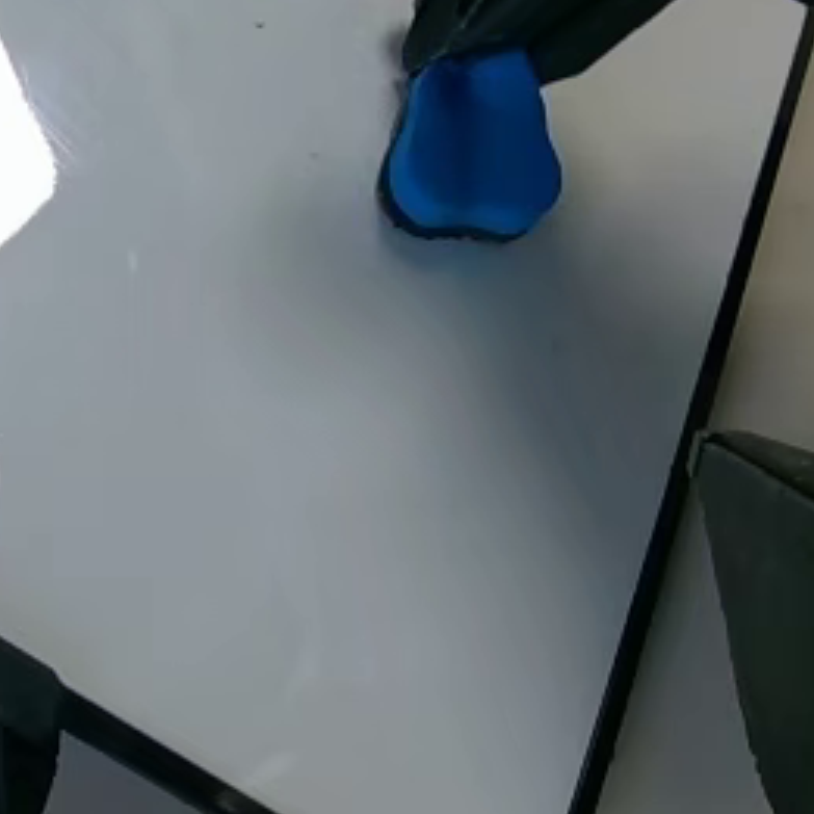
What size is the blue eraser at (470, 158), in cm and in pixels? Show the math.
Actual span ≈ 3.8 cm
Endpoints: (470, 57), (470, 235)
Apparent span = 235 − 57 = 178 px
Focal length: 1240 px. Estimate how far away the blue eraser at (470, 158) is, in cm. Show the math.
Distance from the camera = focal length × actual span ÷ apparent span = 1240 × 3.8 ÷ 178 = 26.5 cm
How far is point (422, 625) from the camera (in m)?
0.223
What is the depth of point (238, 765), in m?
0.200
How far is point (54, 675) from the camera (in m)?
0.191
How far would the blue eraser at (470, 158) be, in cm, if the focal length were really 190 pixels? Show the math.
Distance from the camera = focal length × actual span ÷ apparent span = 190 × 3.8 ÷ 178 = 4.1 cm
